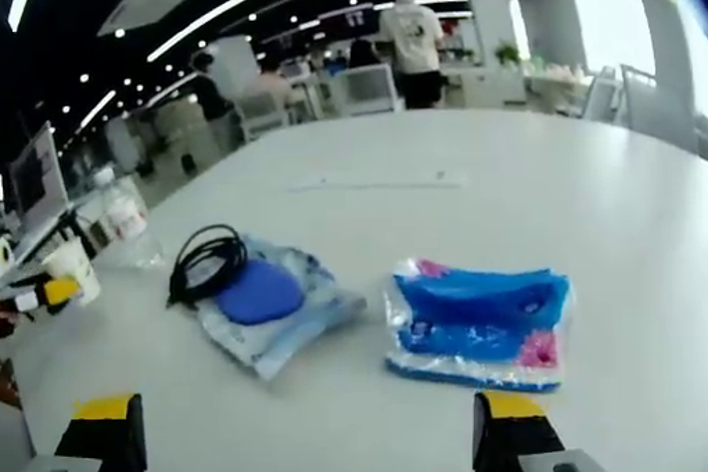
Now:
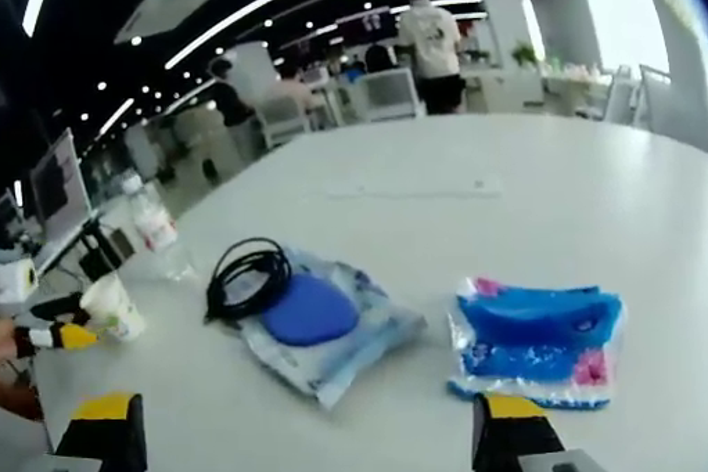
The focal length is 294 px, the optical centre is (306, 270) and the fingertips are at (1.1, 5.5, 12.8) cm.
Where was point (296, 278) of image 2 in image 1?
[251, 263]
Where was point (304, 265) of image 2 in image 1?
[260, 251]
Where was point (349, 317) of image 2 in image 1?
[295, 298]
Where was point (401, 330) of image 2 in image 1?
[340, 309]
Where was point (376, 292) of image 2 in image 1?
[322, 275]
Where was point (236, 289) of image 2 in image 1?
[196, 274]
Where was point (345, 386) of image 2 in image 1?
[284, 360]
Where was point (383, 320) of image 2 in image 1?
[326, 300]
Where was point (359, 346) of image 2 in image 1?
[300, 323]
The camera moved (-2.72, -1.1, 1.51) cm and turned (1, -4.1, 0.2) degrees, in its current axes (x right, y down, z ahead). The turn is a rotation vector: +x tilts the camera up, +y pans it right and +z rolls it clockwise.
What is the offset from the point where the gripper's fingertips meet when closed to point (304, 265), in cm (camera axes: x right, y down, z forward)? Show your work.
Match in image 1: (260, 251)
Lens distortion: small
Without the rotation = (260, 251) rotated by (-1, 4.1, -0.2) degrees = (281, 256)
Shift in x = 281 - 304 = -23 px
Pixels from centre = 281 - 306 = -25 px
Depth = (focal length · move right - pixels from centre · move ahead) / shift = (294 · (-2.72) - (-25) · 1.51) / (-23) = (-799.68 - (-37.75)) / (-23) = -761.93 / (-23) = 33.1 cm
Right of the camera = (x - centre x) · depth / focal length = (304 - 306) · 33.1 / 294 = -0.2 cm
Down from the camera = (y - centre y) · depth / focal length = (265 - 270) · 33.1 / 294 = -0.6 cm
Offset = (right, down, depth) - fingertips = (-0.2, -0.6, 33.1) - (1.1, 5.5, 12.8) = (-1.3, -6.1, 20.3) cm
Would the fingertips close on that exact spot? no
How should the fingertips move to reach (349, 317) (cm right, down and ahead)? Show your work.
Match in image 1: (295, 298)
Lens distortion: small
Without the rotation = (295, 298) rotated by (-1, 4.1, -0.2) degrees = (316, 303)
Shift in x = 316 - 349 = -33 px
Pixels from centre = 316 - 306 = 10 px
Depth = (focal length · move right - pixels from centre · move ahead) / shift = (294 · (-2.72) - 10 · 1.51) / (-33) = (-799.68 - 15.1) / (-33) = -814.78 / (-33) = 24.7 cm
Right of the camera ≈ 3.7 cm
Down from the camera ≈ 4.1 cm
Offset = (right, down, depth) - fingertips = (3.7, 4.1, 24.7) - (1.1, 5.5, 12.8) = (2.6, -1.4, 11.9) cm
Would the fingertips close on that exact spot? no
